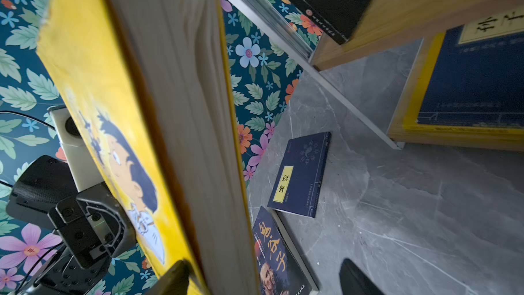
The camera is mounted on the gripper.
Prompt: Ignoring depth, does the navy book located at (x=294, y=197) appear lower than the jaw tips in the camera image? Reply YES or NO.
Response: NO

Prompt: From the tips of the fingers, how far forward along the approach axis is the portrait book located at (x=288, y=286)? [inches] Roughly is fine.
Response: 6 inches

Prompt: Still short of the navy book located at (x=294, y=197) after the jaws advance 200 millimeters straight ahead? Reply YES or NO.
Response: YES

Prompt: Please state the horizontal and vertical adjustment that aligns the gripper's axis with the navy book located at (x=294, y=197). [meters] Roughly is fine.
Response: 0.08 meters to the right / 0.19 meters down

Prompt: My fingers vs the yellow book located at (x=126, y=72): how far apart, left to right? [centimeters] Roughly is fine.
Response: 4 centimeters to the left

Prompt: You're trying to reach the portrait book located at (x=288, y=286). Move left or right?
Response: Right

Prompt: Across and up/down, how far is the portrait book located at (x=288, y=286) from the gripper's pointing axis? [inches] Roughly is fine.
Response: 2 inches to the right / 11 inches down

